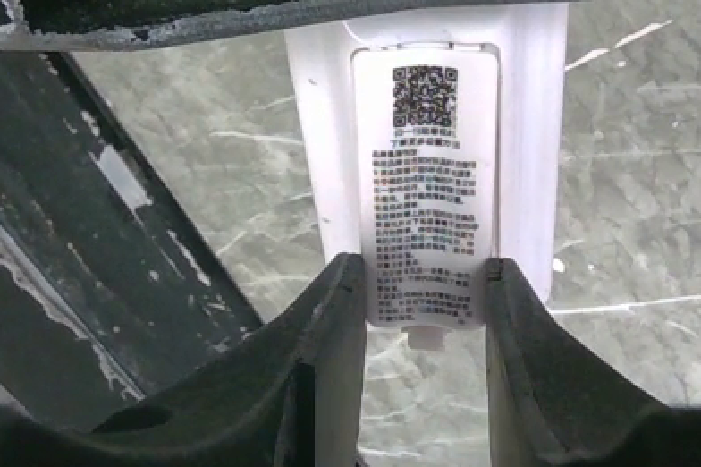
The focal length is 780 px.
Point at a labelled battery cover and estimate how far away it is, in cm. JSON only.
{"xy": [426, 83], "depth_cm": 12.9}
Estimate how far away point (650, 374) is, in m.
0.384
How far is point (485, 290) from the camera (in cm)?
12.9
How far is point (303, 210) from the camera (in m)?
0.337
